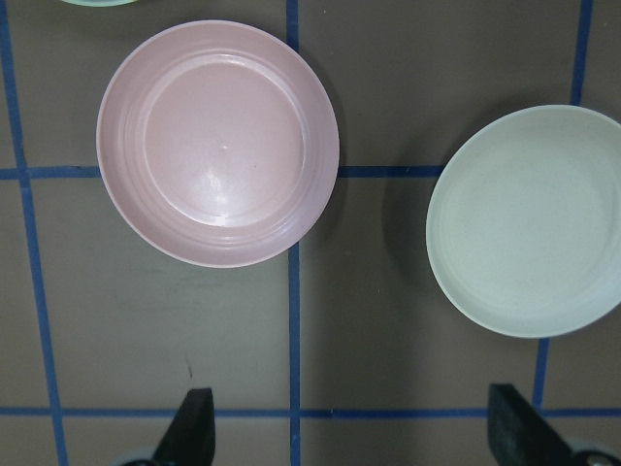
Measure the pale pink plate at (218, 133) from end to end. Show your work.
Physical span ≈ 20.3 cm
Endpoints: (217, 21), (217, 266)
Span in pixels = 266 − 21 = 245 px
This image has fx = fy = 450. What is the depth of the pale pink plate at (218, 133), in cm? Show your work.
Depth = focal length × physical span ÷ span in pixels = 450 × 20.3 ÷ 245 = 37.3 cm
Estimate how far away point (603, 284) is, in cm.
40.7
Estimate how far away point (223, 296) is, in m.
0.431
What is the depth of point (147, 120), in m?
0.385
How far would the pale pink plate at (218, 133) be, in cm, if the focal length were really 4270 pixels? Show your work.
Depth = focal length × physical span ÷ span in pixels = 4270 × 20.3 ÷ 245 = 353.8 cm
